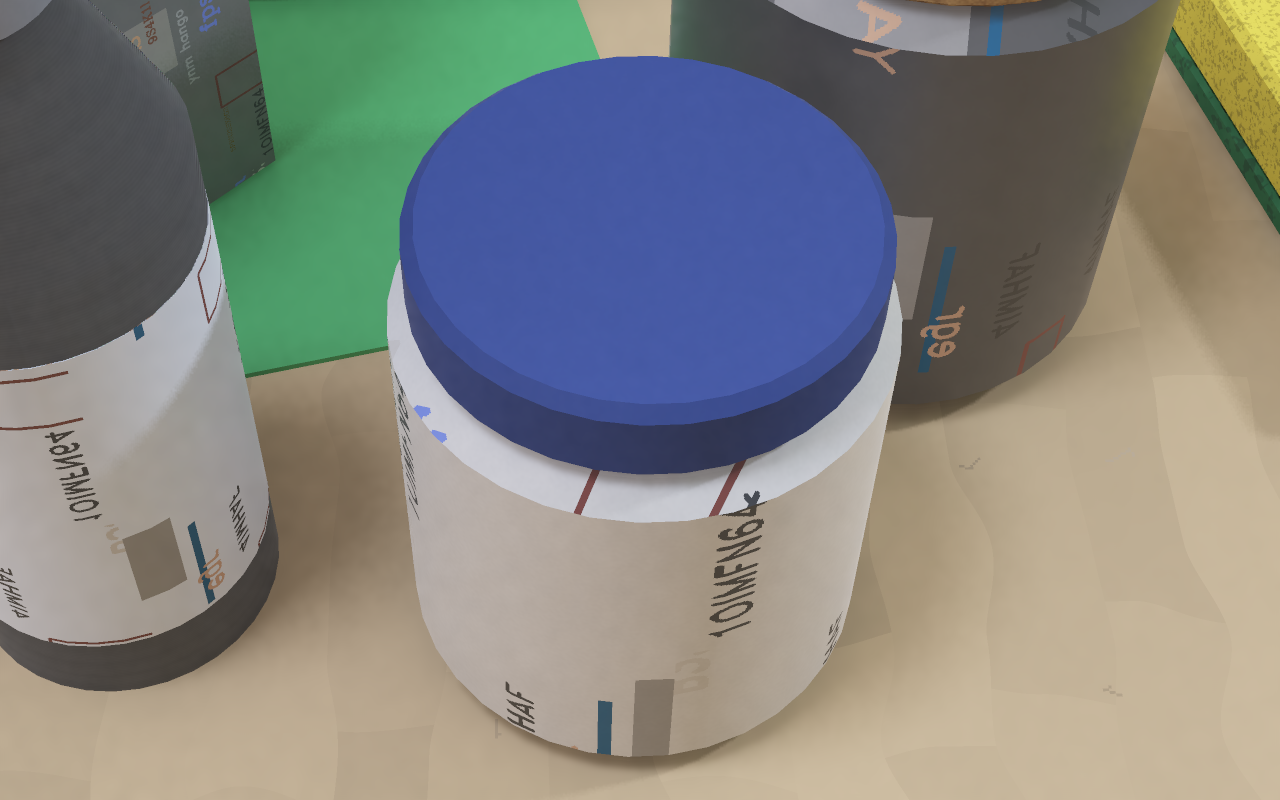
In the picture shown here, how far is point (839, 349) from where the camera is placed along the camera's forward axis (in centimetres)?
26.8

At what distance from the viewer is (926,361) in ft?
1.185

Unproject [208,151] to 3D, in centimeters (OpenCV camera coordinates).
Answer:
(-8.6, -4.9, 39.5)

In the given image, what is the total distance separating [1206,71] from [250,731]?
24.2cm

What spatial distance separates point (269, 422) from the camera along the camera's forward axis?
0.374 metres

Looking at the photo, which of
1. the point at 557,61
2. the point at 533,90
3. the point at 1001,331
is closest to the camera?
the point at 533,90

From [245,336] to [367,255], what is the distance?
0.100 feet

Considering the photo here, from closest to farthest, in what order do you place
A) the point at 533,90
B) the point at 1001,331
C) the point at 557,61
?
the point at 533,90 < the point at 1001,331 < the point at 557,61

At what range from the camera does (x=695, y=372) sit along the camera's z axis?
26.3cm

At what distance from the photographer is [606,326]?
0.879ft

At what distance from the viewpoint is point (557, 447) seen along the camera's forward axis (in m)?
0.268

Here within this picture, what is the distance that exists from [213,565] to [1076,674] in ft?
0.485

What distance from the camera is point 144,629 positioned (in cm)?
32.5

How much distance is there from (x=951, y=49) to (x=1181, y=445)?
111 mm

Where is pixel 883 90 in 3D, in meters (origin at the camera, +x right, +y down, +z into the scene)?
(0.038, -0.048, 0.310)

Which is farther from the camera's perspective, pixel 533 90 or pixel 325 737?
pixel 325 737

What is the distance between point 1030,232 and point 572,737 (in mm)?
115

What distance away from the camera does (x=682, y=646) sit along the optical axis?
30.0cm

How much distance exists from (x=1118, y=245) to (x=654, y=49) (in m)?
0.110

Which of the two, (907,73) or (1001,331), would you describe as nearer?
(907,73)

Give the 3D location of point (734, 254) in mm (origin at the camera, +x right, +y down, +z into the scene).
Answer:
(13, -20, 276)

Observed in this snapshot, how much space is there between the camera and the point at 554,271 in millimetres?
274

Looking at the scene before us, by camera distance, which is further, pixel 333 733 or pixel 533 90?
pixel 333 733
